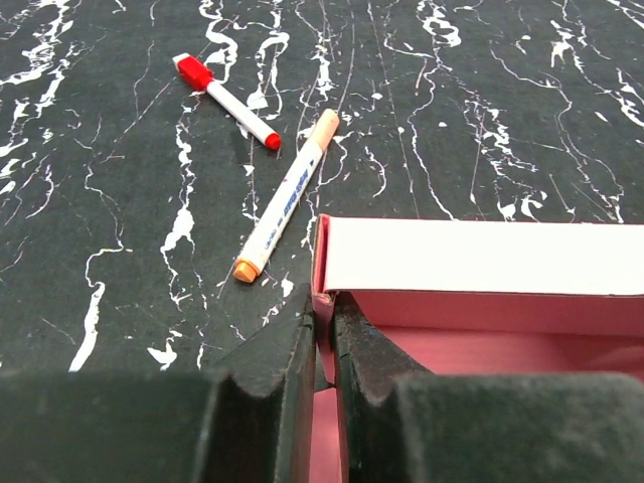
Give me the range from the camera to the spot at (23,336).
Approximately 8in.

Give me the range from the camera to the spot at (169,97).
Approximately 12in.

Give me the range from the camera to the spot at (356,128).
Approximately 11in.

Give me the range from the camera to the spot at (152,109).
Approximately 11in.

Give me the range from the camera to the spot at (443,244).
Approximately 4in.

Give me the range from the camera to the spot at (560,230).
Approximately 4in.

